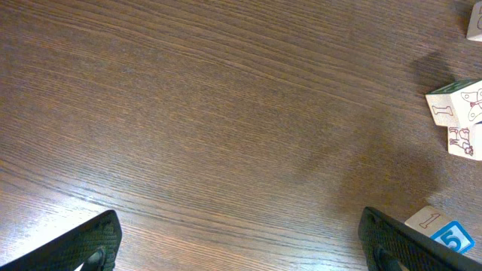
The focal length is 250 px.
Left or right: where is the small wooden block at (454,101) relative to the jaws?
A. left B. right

B.

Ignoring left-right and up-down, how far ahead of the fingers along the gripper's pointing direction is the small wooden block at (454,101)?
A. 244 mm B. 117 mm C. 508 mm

B.

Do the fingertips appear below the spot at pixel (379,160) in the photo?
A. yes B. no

A.

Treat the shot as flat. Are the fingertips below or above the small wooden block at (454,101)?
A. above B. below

B.

